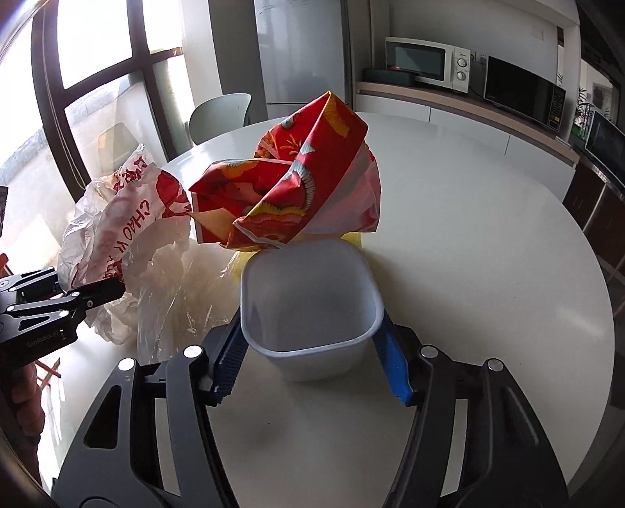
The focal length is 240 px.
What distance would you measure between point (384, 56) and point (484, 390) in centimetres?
148.6

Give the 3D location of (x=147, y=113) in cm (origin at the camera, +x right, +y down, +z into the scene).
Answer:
(-113.9, -92.3, 118.1)

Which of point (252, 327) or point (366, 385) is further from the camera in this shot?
point (366, 385)

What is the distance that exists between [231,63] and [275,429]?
1.563 meters

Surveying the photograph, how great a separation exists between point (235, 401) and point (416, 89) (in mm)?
1238

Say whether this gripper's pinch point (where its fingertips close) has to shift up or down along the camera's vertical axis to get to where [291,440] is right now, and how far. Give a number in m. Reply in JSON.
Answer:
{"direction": "down", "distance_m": 0.076}

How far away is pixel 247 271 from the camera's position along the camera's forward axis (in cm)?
12.0

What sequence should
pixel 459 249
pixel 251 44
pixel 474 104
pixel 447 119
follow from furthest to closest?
1. pixel 251 44
2. pixel 447 119
3. pixel 474 104
4. pixel 459 249

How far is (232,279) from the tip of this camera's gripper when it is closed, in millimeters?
93

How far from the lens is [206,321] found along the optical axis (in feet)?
0.542

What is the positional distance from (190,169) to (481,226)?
0.451 metres

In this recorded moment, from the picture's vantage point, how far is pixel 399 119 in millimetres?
510

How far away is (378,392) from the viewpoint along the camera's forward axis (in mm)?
124

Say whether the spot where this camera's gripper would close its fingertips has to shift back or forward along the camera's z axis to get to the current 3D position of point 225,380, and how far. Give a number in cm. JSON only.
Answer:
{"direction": "back", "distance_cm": 5.6}

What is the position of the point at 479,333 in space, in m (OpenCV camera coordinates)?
(0.126, 0.065, 0.139)

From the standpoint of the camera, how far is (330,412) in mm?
118

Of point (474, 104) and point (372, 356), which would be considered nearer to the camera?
point (372, 356)

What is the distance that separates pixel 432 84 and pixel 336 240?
1310 millimetres

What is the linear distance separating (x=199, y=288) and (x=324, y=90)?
3.896 ft

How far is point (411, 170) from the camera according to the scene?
12.28 inches

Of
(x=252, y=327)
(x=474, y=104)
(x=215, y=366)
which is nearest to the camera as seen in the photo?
(x=215, y=366)

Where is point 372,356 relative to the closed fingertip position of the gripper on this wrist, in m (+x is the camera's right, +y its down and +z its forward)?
(0.039, 0.035, 0.013)

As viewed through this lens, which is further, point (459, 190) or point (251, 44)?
point (251, 44)

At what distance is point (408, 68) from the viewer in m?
0.896

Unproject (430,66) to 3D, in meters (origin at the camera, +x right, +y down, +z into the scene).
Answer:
(0.585, -0.885, 0.818)

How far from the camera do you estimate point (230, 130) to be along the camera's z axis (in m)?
0.919

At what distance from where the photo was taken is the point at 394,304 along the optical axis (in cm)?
16.9
